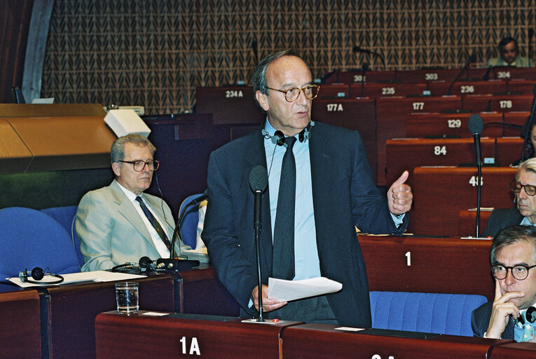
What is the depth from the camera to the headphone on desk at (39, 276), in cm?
442.6
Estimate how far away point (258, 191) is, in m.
3.034
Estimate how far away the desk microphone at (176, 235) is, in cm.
521.2
